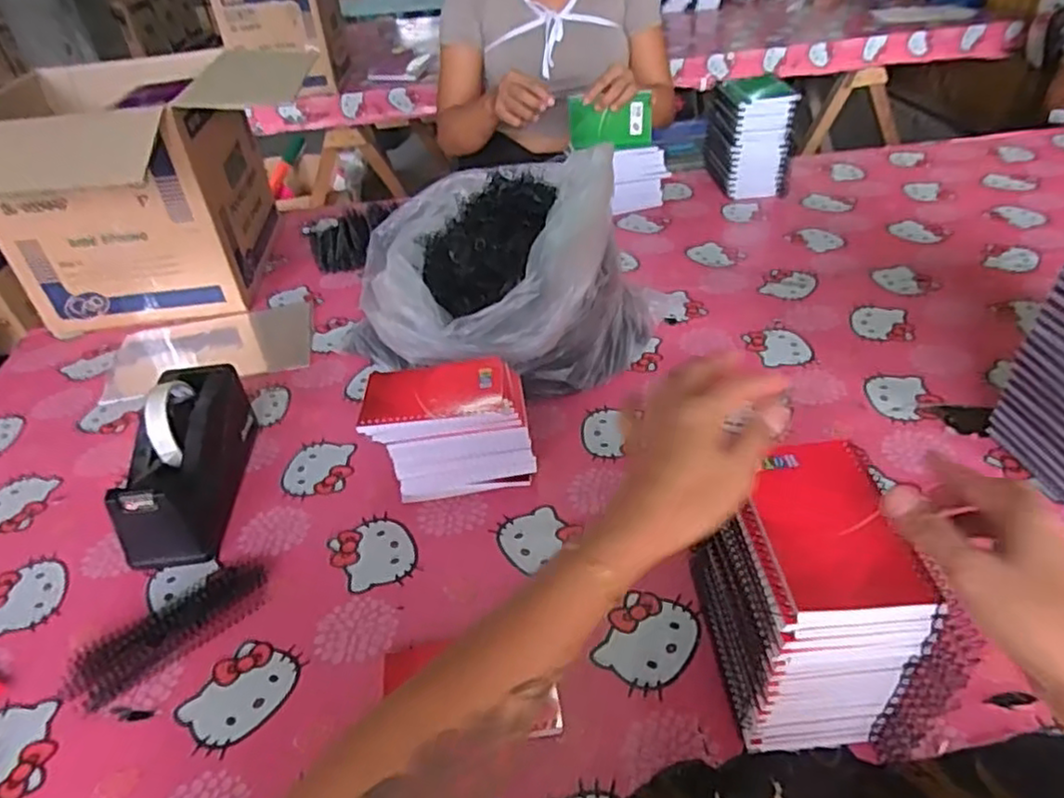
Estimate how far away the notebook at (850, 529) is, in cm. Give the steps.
Edge pixels: (794, 445), (869, 610)
Actual size ≈ 11.0 cm
Apparent size = √((869 − 794)² + (610 − 445)²) = 181 px
Focal length ≈ 680 px
Distance from the camera = focal length × actual size ÷ apparent size = 680 × 11.0 ÷ 181 = 41.3 cm
